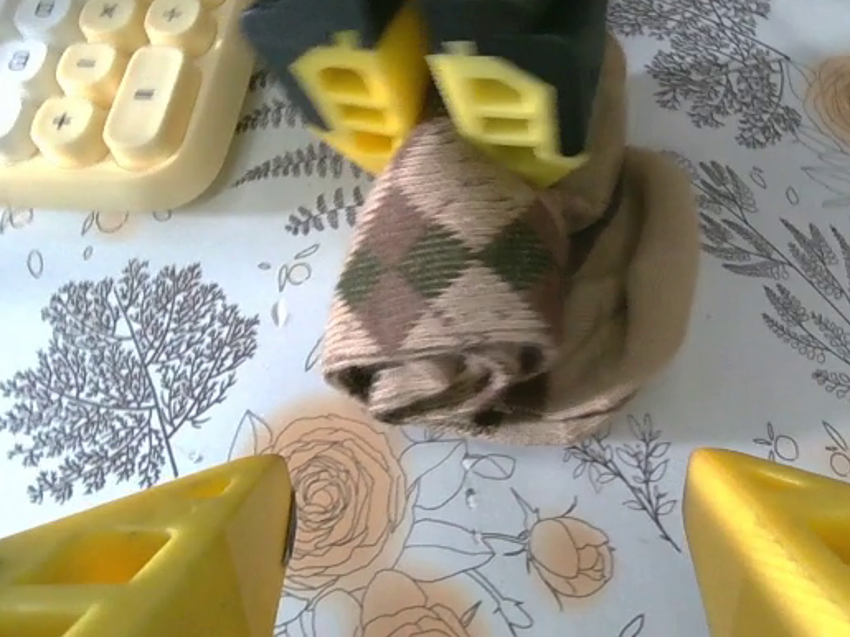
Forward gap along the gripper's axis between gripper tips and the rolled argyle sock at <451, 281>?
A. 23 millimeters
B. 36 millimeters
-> B. 36 millimeters
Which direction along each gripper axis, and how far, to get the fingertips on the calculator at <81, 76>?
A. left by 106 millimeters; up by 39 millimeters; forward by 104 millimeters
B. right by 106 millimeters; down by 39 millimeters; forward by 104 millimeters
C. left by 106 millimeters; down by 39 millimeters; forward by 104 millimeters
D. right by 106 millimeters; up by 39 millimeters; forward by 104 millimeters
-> A. left by 106 millimeters; up by 39 millimeters; forward by 104 millimeters
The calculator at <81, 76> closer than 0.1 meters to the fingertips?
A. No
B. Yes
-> A. No
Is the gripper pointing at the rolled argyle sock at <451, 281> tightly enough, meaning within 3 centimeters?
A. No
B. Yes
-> B. Yes
